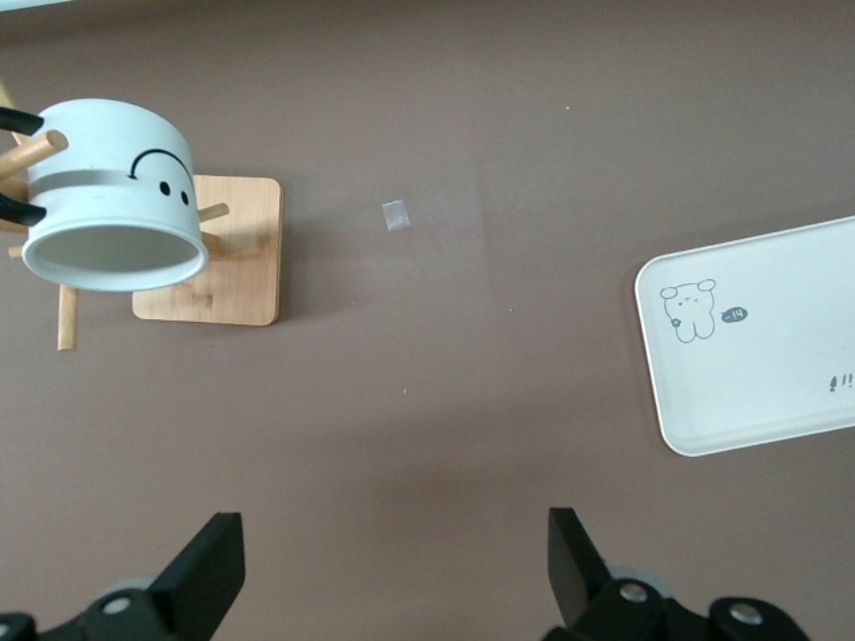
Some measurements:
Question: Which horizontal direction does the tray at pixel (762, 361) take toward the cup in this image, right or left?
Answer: Left.

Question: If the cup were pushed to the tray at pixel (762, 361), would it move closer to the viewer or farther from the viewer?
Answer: Farther.

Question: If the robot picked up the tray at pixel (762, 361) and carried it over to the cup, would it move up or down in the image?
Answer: Up.

